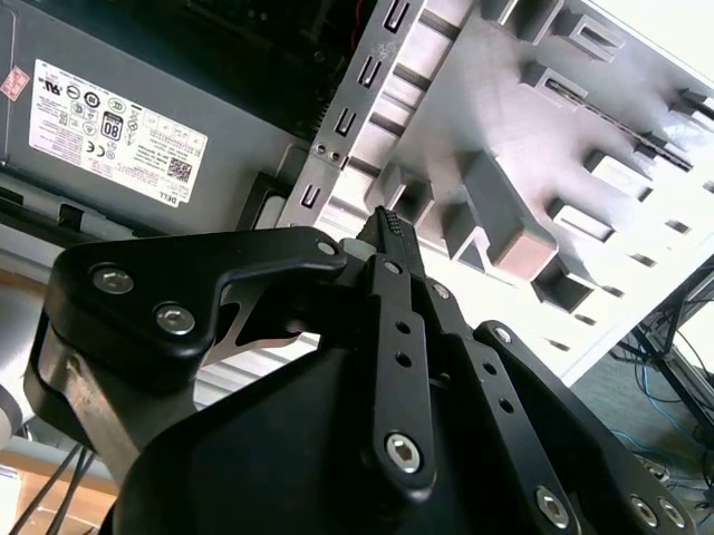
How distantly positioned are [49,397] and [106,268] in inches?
1.19

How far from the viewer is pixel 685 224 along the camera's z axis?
0.39m

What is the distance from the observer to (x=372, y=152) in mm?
362

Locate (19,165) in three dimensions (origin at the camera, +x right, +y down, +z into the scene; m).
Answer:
(-0.164, -0.048, 0.213)

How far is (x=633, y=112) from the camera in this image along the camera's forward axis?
13.02 inches

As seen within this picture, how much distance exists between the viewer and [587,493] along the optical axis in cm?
8.5

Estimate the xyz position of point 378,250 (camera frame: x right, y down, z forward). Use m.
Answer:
(0.007, -0.004, 0.141)

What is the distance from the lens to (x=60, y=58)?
0.614 ft

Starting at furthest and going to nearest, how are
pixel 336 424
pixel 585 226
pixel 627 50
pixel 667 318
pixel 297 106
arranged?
pixel 667 318 → pixel 585 226 → pixel 627 50 → pixel 297 106 → pixel 336 424

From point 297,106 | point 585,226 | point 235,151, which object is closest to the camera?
point 235,151

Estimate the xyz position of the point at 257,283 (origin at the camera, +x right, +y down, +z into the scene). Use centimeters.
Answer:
(-2.2, 0.4, 9.9)

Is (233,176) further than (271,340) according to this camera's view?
Yes

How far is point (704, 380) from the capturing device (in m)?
1.08

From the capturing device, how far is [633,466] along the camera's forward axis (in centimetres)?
8.8

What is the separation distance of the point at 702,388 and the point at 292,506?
53.45 inches

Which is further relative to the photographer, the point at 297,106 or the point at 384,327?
the point at 297,106

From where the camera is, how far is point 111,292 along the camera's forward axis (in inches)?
2.91

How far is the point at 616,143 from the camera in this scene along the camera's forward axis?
34.3 centimetres

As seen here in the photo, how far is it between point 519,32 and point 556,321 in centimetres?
27.8

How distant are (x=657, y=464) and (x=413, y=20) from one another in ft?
7.51

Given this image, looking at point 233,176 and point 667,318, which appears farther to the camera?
point 667,318

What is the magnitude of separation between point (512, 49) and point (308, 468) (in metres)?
0.33

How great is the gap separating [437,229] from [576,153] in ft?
0.41
